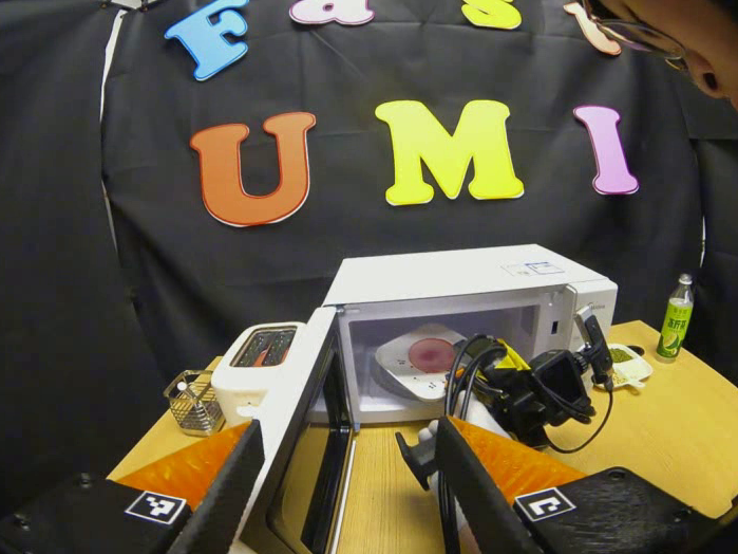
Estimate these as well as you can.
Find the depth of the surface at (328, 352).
Approximately 33.7 cm
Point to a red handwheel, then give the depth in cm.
No red handwheel in view, so I can't say.
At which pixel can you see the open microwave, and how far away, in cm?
(470, 288), 40.4 cm
